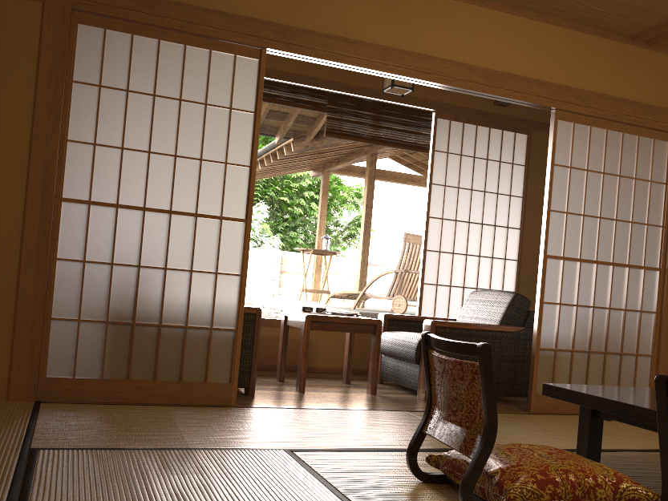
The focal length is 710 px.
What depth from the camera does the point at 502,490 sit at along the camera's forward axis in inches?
82.7

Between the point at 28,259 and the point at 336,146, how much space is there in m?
5.12

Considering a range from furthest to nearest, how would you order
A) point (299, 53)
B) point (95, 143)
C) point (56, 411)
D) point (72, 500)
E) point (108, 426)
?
point (299, 53), point (95, 143), point (56, 411), point (108, 426), point (72, 500)

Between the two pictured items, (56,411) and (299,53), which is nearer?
(56,411)

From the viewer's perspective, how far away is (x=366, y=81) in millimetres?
5911

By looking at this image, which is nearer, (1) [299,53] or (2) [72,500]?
(2) [72,500]

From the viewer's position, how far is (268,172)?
32.8 feet

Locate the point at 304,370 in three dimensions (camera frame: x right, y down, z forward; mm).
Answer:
(-189, 766, 4497)

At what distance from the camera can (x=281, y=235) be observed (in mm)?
18772

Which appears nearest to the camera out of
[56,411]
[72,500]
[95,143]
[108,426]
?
[72,500]

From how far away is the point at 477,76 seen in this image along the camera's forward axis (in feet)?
14.2

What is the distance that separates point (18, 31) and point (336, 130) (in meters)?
2.87

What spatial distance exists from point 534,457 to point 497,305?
2770 mm

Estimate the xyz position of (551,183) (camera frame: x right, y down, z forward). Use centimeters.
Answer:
(138, -43, 453)

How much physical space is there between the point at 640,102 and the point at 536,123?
1.75 m

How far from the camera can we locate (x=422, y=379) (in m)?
4.63

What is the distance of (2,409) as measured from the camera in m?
3.20

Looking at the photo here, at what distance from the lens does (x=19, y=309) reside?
3.43m

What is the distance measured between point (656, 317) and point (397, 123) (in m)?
2.59

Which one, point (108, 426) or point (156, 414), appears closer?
point (108, 426)

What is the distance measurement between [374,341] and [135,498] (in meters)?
2.75

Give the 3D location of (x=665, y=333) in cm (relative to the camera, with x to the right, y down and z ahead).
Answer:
(225, 57, 480)

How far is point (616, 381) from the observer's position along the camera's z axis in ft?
25.4
